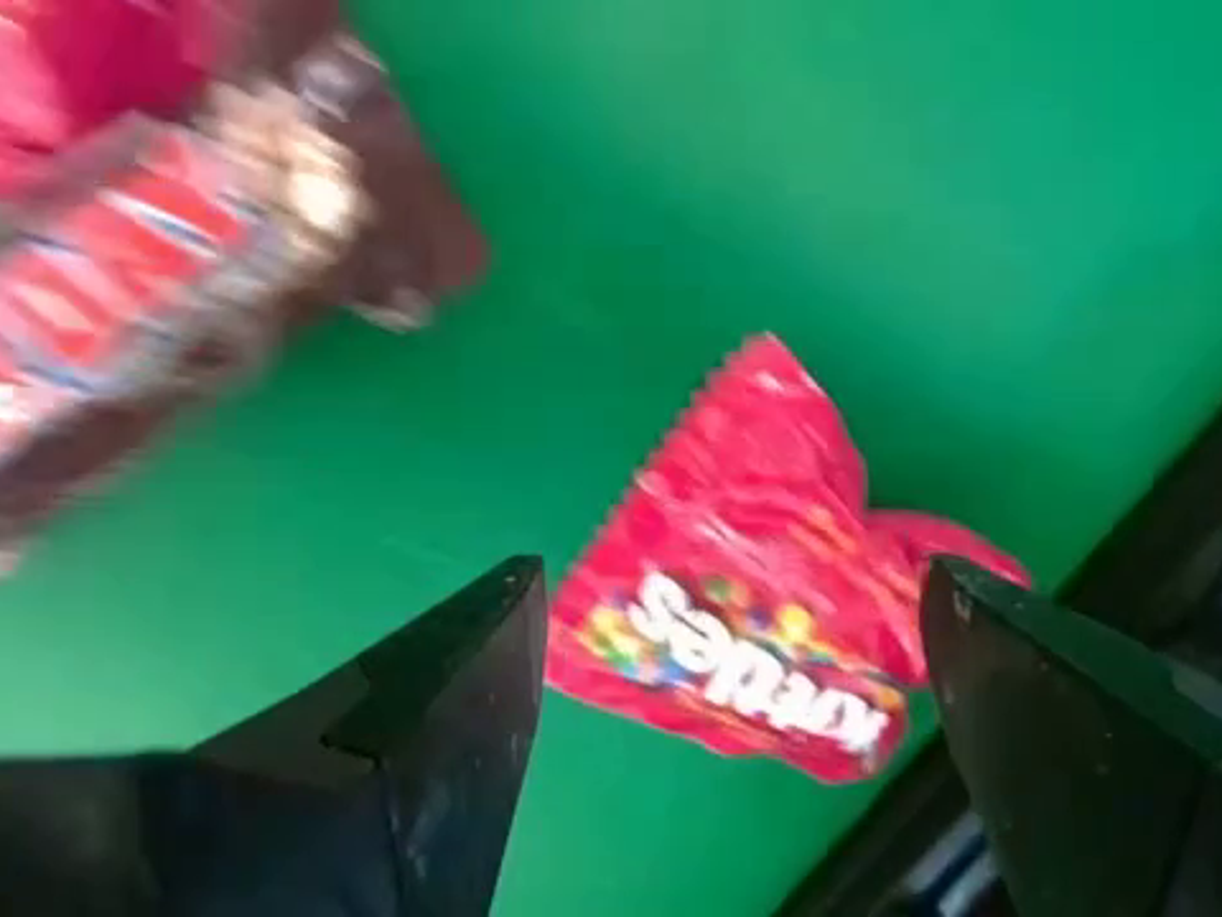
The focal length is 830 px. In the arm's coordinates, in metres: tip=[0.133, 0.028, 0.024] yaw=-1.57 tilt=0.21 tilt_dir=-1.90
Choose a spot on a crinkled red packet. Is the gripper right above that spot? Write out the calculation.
Crinkled red packet: at (742, 607)
Going straight down, the gripper lands at: (686, 485)
Error right in the image ≈ 0.009 m
Error up in the image ≈ -0.020 m
Image right, in the arm's axes = (cos(yaw), sin(yaw)) = (cos(-1.57), sin(-1.57)) = (0.001, -1.000)
Image up, in the arm's axes = (-sin(yaw), cos(yaw)) = (1.000, 0.001)
Move = error right × image right + error up × image up = 0.009 × (0.001, -1.000) + (-0.020) × (1.000, 0.001) = (-0.020, -0.009) m
New position = tip + move = (0.133, 0.028) + (-0.020, -0.009) = (0.113, 0.019) m
Length of the move = √((-0.020)² + (-0.009)²) = 0.022 m
Lined up (within 0.02 m)? 0.022 ≥ 0.02, so no
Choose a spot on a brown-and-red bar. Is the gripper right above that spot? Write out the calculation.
Brown-and-red bar: at (133, 255)
Going straight down, the gripper lands at: (686, 485)
Error right in the image ≈ -0.071 m
Error up in the image ≈ 0.043 m
Image right, in the arm's axes = (cos(yaw), sin(yaw)) = (cos(-1.57), sin(-1.57)) = (0.001, -1.000)
Image up, in the arm's axes = (-sin(yaw), cos(yaw)) = (1.000, 0.001)
Move = error right × image right + error up × image up = -0.071 × (0.001, -1.000) + 0.043 × (1.000, 0.001) = (0.043, 0.071) m
New position = tip + move = (0.133, 0.028) + (0.043, 0.071) = (0.176, 0.099) m
Length of the move = √(0.043² + 0.071²) = 0.083 m
Lined up (within 0.02 m)? 0.083 ≥ 0.02, so no
